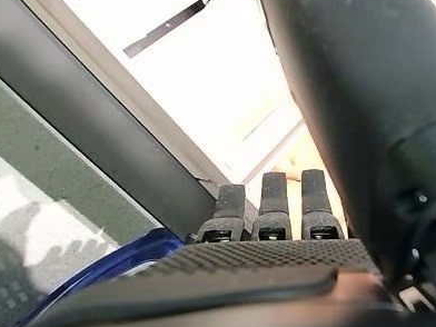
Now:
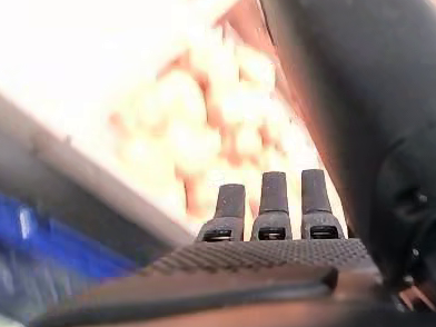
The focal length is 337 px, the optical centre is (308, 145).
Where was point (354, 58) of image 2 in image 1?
on the gripper
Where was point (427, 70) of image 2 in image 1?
on the gripper
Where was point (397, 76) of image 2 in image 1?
on the gripper
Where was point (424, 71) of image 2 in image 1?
on the gripper
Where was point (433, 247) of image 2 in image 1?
on the gripper
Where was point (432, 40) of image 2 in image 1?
on the gripper
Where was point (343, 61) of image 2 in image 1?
on the gripper
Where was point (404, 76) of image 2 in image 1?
on the gripper
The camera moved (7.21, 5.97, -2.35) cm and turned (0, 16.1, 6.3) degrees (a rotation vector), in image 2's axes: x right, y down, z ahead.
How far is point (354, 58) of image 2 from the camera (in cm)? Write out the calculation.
Match in image 1: it moves with the camera, so can't triangulate
Depth ≈ 6.4 cm
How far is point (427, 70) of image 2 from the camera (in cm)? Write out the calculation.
Match in image 1: it moves with the camera, so can't triangulate
Depth ≈ 5.9 cm
